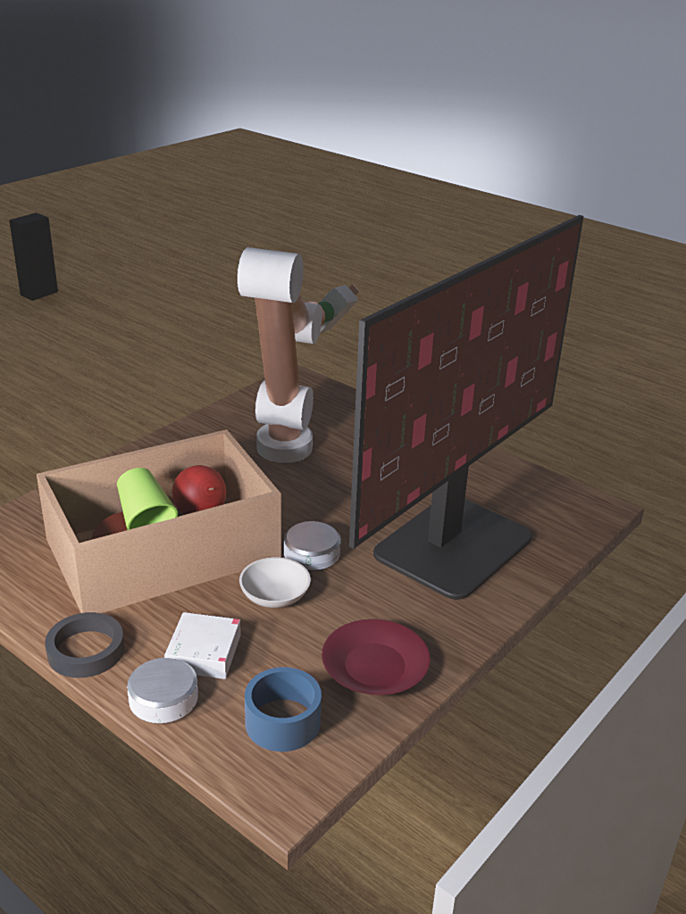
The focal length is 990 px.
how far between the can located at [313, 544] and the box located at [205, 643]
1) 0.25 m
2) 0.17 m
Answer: 1) 0.25 m
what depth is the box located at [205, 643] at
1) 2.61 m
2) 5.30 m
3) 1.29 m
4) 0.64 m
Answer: 3) 1.29 m
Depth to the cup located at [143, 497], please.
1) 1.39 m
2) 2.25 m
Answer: 1) 1.39 m
